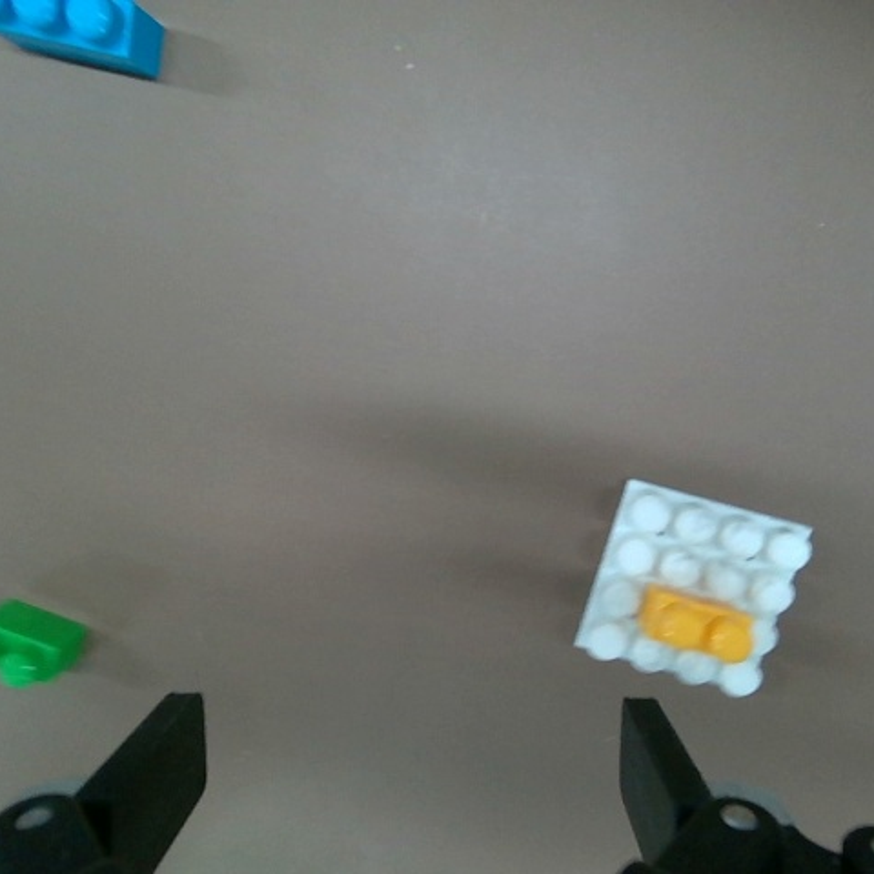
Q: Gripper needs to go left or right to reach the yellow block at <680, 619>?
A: Right.
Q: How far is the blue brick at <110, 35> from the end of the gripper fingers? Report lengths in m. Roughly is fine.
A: 0.43 m.
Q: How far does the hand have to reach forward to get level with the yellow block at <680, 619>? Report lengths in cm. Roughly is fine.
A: 27 cm.
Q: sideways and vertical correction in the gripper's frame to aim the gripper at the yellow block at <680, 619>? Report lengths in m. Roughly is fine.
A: Right 0.15 m, down 0.07 m.
